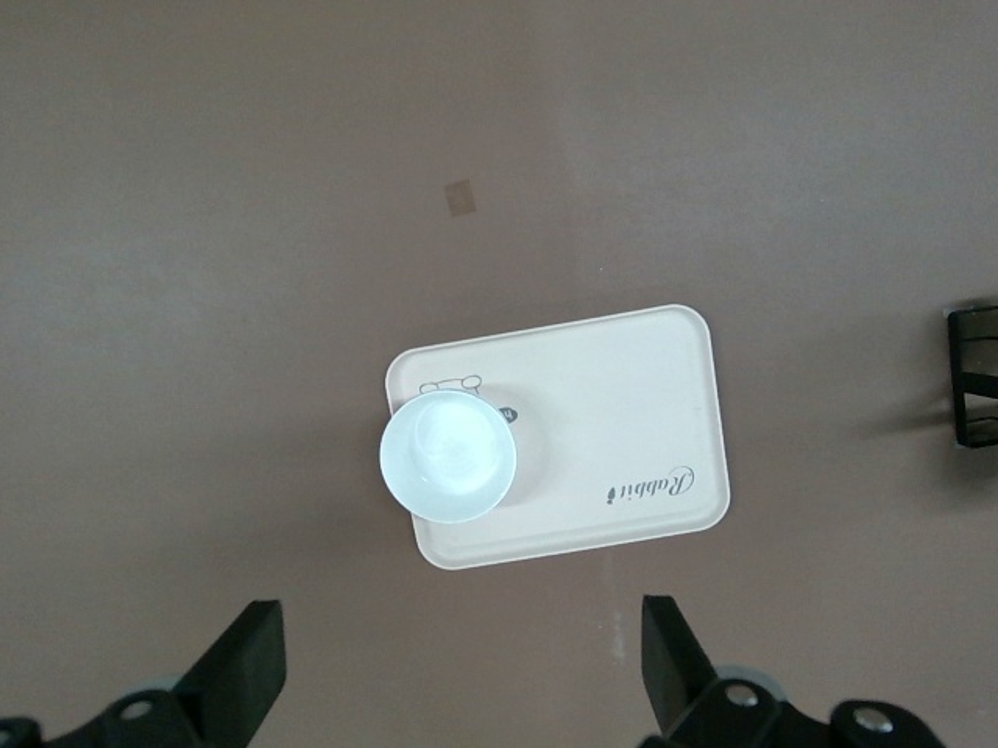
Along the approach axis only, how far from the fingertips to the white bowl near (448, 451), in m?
~0.402 m
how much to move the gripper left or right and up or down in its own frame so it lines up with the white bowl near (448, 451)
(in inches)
left 1.7 in / down 1.5 in
